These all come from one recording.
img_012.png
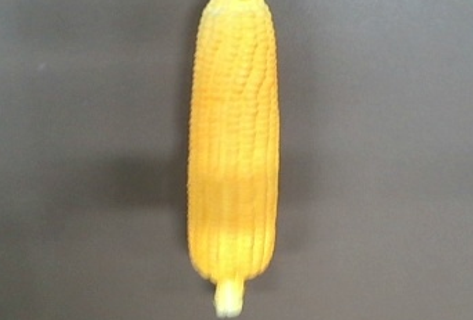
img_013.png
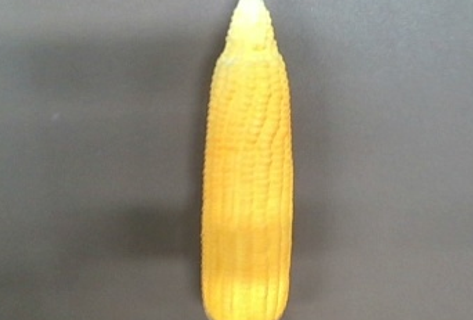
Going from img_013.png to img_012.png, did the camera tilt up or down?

down

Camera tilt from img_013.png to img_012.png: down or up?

down

